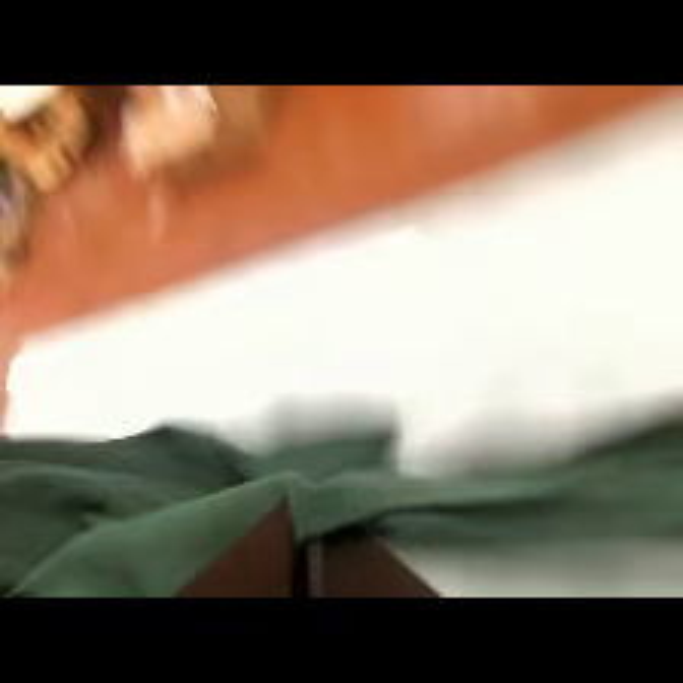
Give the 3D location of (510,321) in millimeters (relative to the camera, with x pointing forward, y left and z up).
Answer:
(544, -167, 45)

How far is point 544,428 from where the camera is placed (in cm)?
50.2

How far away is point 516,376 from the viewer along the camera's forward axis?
528 millimetres

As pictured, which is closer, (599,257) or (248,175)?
(599,257)

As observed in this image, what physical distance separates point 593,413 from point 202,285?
44.7 cm

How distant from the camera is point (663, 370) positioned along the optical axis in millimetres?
465

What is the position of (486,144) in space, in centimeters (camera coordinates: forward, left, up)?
(61.2, -16.6, 20.6)

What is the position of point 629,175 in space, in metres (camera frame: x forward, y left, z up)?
(0.514, -0.244, 0.150)

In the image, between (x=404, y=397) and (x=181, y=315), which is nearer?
(x=404, y=397)

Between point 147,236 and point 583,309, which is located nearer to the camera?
point 583,309

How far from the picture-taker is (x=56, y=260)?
0.893 m

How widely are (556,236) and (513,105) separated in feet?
0.486

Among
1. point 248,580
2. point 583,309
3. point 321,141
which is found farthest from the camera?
point 321,141

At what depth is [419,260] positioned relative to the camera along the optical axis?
616 mm

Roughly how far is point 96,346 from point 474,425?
0.500m

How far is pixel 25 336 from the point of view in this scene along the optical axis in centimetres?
95.0

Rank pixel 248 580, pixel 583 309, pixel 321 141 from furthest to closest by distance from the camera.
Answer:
1. pixel 321 141
2. pixel 583 309
3. pixel 248 580

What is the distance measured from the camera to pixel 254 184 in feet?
2.513

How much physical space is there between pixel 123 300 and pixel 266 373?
0.270m

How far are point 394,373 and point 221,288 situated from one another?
0.834ft

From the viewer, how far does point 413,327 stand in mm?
597

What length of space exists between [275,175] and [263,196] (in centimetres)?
2.6

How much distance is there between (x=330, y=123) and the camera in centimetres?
72.2
